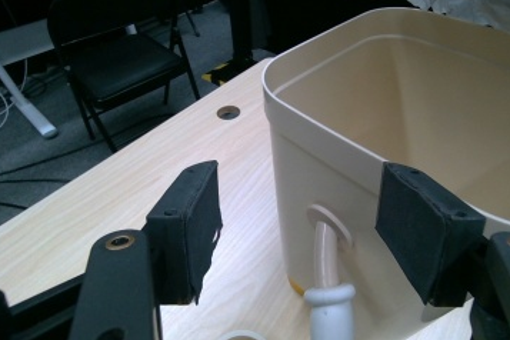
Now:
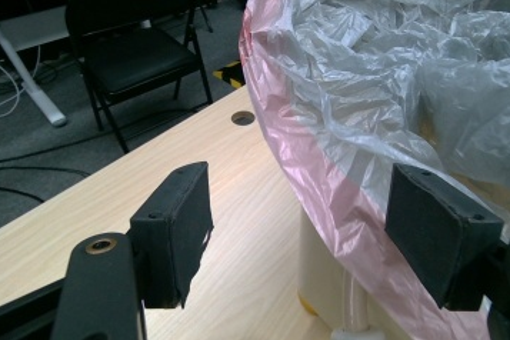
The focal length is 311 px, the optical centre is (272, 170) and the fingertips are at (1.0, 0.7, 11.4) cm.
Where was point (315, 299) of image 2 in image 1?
[299, 276]
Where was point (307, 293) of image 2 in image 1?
[295, 273]
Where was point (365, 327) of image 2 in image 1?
[336, 283]
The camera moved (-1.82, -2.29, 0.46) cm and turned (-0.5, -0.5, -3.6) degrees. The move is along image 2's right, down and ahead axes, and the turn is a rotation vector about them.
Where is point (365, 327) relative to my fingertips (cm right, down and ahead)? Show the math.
Same point in image 1: (336, 283)
Lens distortion: small
With the camera's turn undone = (336, 283) rotated by (0.5, 0.5, 3.6) degrees = (331, 284)
Disparity in y = 284 - 327 = -43 px
Pixels from centre = 284 - 170 = 114 px
Depth = (focal length * move down - pixels from centre * move ahead) / disparity = (311 * (-2.29) - 114 * 0.46) / (-43) = (-712.19 - 52.44) / (-43) = -764.63 / (-43) = 17.8 cm
Right of the camera = (x - centre x) * depth / focal length = (365 - 272) * 17.8 / 311 = 5.3 cm
Down from the camera = (y - centre y) * depth / focal length = (327 - 170) * 17.8 / 311 = 9.0 cm
Offset = (right, down, depth) - fingertips = (5.3, 9.0, 17.8) - (1.0, 0.7, 11.4) = (4.3, 8.3, 6.4) cm
Between the fingers? no
